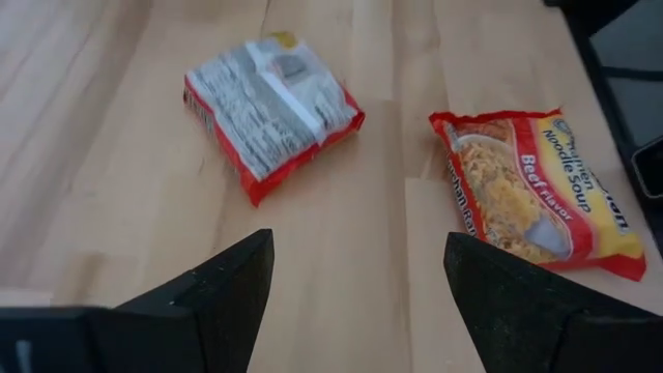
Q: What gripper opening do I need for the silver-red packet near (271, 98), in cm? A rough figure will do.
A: That'd be about 10cm.
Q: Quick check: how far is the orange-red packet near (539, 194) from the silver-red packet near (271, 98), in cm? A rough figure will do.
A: I get 20cm.
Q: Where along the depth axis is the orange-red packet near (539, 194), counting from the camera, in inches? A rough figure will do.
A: Its depth is about 9in.
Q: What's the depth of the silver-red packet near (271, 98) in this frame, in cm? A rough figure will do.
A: Approximately 25cm.
